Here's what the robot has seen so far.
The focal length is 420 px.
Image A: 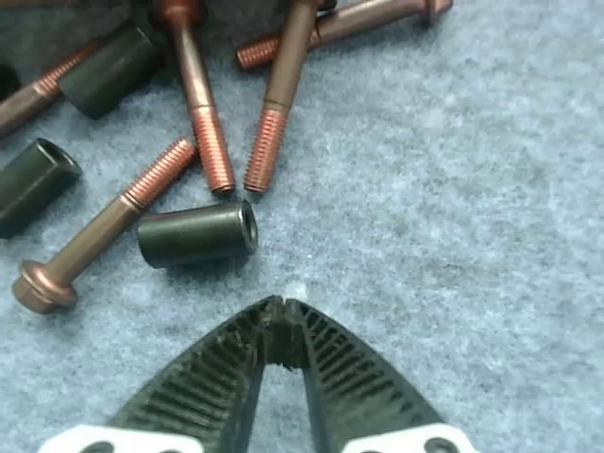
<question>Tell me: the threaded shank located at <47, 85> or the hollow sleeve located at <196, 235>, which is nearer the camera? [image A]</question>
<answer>The hollow sleeve.</answer>
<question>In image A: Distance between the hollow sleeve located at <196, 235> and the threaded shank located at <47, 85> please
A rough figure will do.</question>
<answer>About 3 inches.</answer>
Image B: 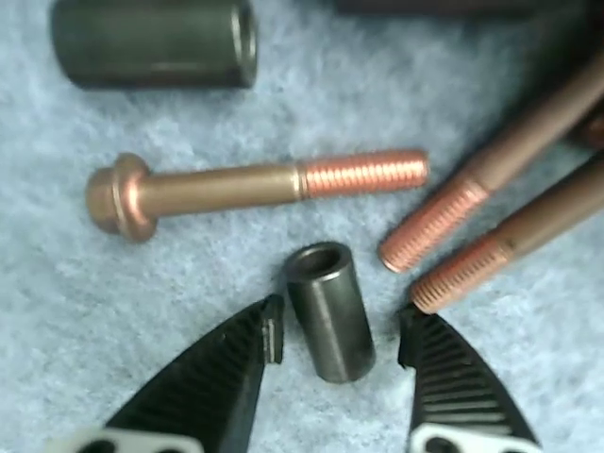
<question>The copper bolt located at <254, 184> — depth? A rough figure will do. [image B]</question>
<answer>About 4 inches.</answer>
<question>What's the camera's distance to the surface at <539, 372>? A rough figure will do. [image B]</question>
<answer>About 5 inches.</answer>
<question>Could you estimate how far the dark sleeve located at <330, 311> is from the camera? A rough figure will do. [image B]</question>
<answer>About 4 inches.</answer>
